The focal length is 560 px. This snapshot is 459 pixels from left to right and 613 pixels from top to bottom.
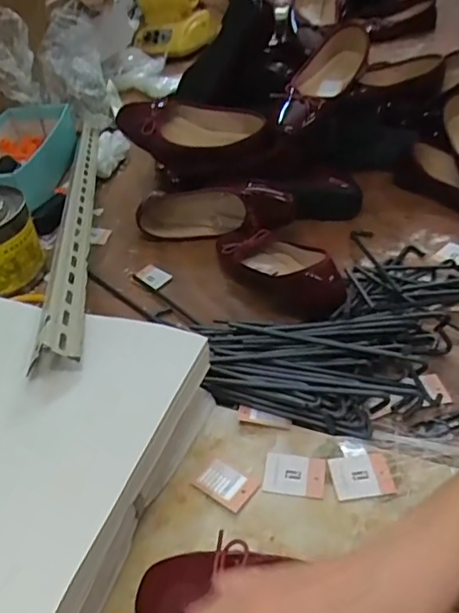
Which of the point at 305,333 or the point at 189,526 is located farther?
the point at 305,333

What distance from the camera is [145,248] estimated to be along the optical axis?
80.2 centimetres

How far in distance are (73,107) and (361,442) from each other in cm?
82.5

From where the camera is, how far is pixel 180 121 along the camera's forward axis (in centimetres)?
79.0

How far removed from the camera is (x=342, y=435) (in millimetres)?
515

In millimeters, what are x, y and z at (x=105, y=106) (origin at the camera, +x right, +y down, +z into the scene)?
(-237, -383, 1050)

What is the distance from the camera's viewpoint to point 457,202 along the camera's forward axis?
31.96 inches

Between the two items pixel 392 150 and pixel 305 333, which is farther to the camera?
pixel 392 150

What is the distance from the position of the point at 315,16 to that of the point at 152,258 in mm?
509

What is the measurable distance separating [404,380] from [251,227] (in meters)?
0.307

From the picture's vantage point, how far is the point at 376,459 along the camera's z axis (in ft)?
1.613

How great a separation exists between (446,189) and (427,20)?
671 mm

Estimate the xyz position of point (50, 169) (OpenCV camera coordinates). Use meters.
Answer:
(-0.301, -0.230, 0.923)

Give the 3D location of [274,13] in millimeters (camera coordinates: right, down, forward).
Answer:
(67, -439, 821)

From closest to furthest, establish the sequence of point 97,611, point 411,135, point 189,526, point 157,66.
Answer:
point 97,611 → point 189,526 → point 411,135 → point 157,66

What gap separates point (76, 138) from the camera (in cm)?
101.2

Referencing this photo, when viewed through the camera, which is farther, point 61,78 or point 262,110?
point 61,78

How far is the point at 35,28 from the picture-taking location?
37.21 inches

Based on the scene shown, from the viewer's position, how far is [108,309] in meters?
0.690

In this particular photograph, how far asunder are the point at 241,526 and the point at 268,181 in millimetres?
489

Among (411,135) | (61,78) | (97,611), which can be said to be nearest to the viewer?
(97,611)

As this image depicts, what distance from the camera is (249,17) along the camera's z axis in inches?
35.51

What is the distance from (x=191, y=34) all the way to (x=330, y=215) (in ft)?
2.581
